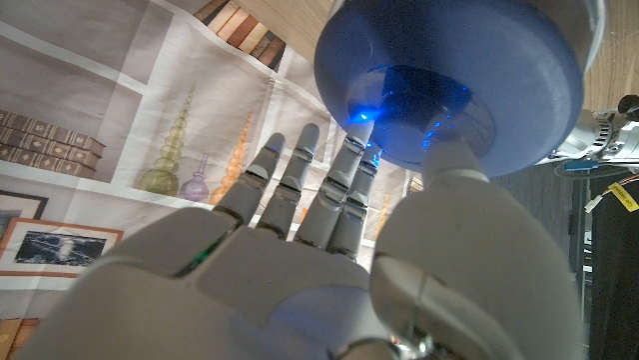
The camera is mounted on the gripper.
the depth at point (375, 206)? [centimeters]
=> 68.6 cm
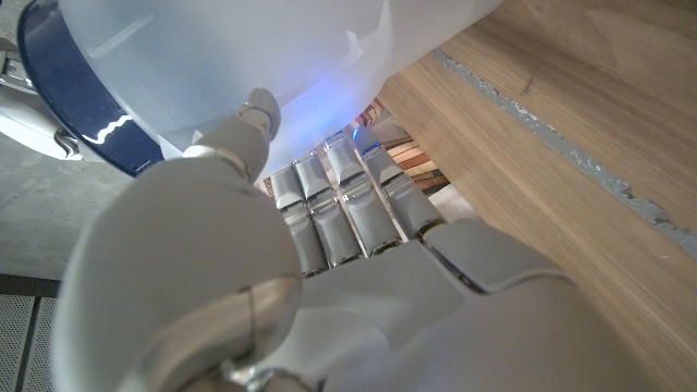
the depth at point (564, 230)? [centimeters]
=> 28.2 cm
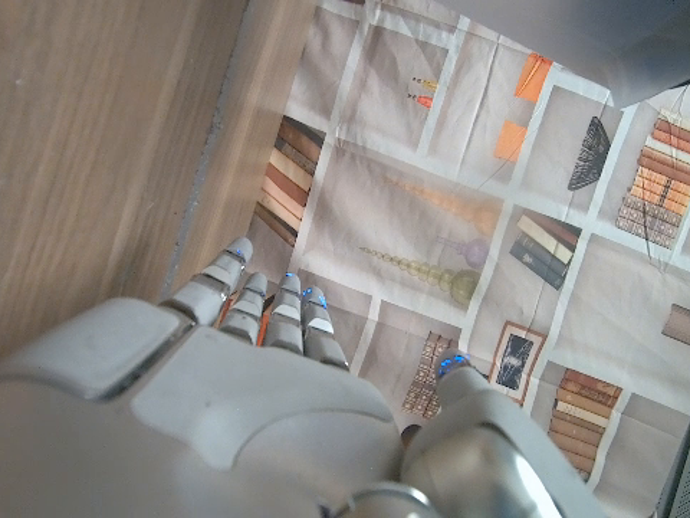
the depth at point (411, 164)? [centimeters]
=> 54.2 cm
